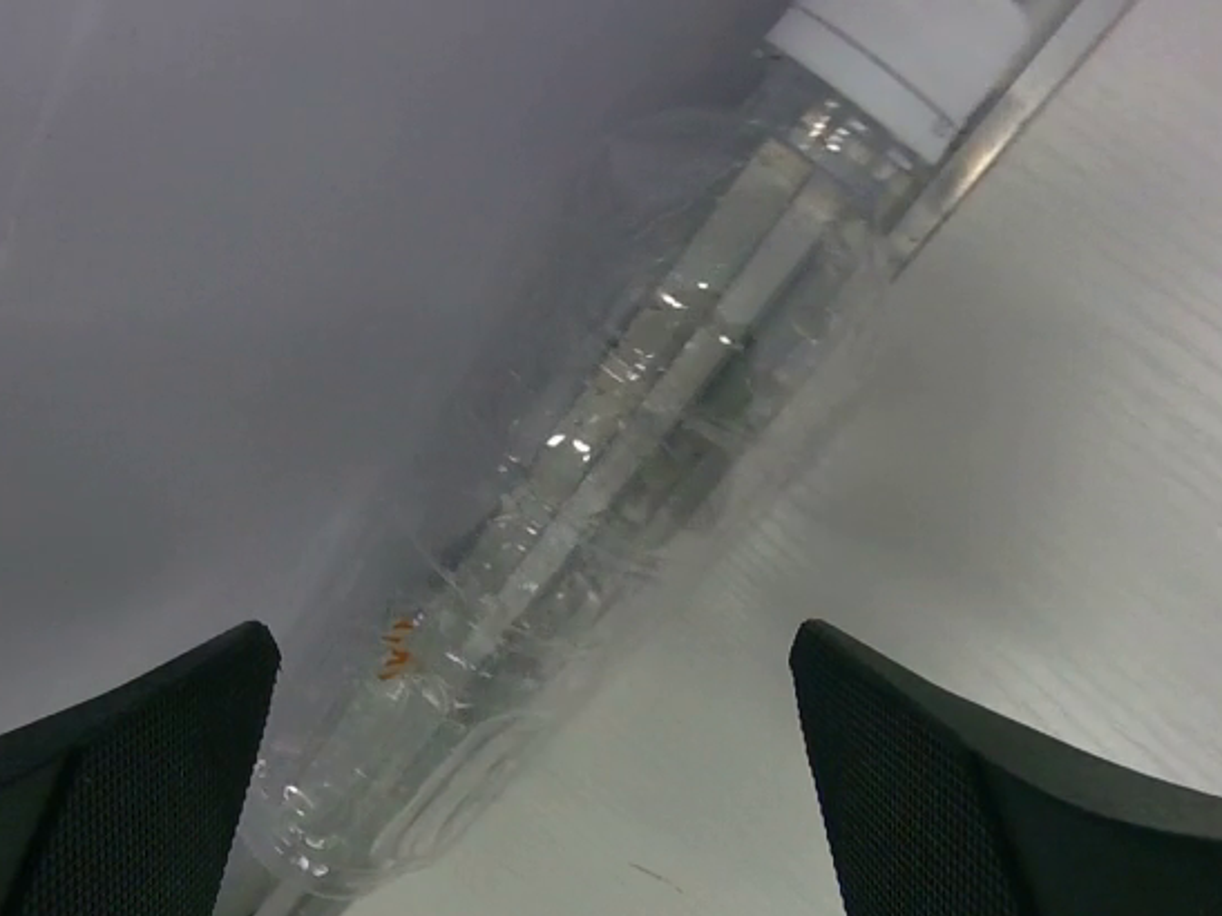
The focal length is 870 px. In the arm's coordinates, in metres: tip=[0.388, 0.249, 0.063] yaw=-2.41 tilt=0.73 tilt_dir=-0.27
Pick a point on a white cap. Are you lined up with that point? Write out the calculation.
White cap: at (917, 61)
Spot straight below the gripper: (635, 600)
Error right in the image: about 0.050 m
Error up in the image: about 0.105 m
Image right, in the arm's axes = (cos(yaw), sin(yaw)) = (cos(-2.41), sin(-2.41)) = (-0.744, -0.668)
Image up, in the arm's axes = (-sin(yaw), cos(yaw)) = (0.668, -0.744)
Move = error right * image right + error up * image up = 0.050 * (-0.744, -0.668) + 0.105 * (0.668, -0.744) = (0.033, -0.112) m
Target = tip + move = (0.388, 0.249) + (0.033, -0.112) = (0.421, 0.137) m
Distance to move = sqrt(0.033^2 + (-0.112)^2) = 0.117 m
Lined up (within 0.02 m)? 0.117 >= 0.02, so no
